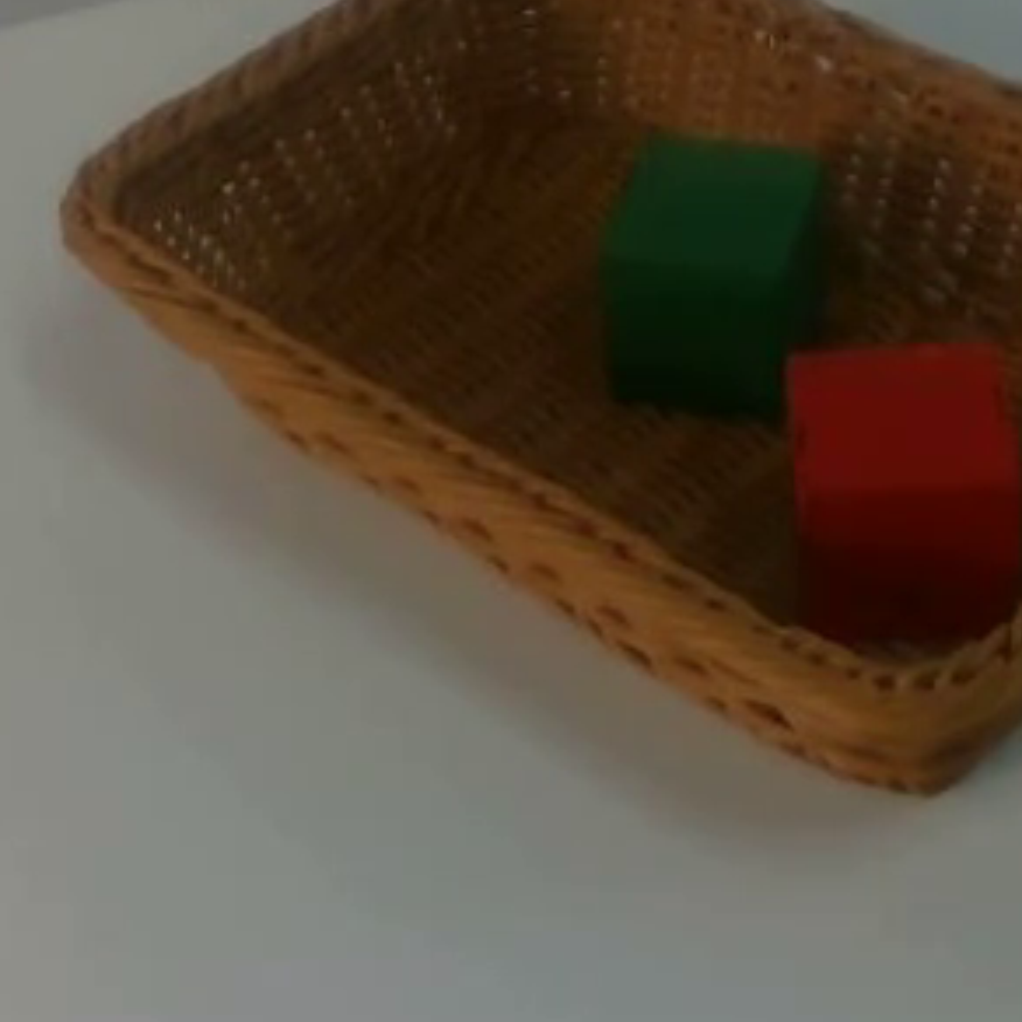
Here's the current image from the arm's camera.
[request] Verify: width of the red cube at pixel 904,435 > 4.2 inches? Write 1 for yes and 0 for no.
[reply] 0
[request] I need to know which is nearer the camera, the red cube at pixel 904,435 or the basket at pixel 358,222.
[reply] The red cube
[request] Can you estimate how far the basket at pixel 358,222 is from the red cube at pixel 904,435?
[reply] 0.207 metres
